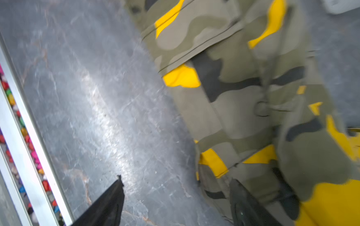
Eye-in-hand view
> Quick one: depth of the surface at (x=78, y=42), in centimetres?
19.2 centimetres.
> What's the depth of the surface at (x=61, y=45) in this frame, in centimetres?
Looks like 18.9 centimetres.
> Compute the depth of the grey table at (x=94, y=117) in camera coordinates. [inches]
7.5 inches or so.
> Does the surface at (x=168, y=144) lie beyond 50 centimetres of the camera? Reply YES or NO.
NO.
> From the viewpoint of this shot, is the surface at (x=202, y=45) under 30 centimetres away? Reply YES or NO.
YES.
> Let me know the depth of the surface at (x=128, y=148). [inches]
Maybe 7.7 inches.
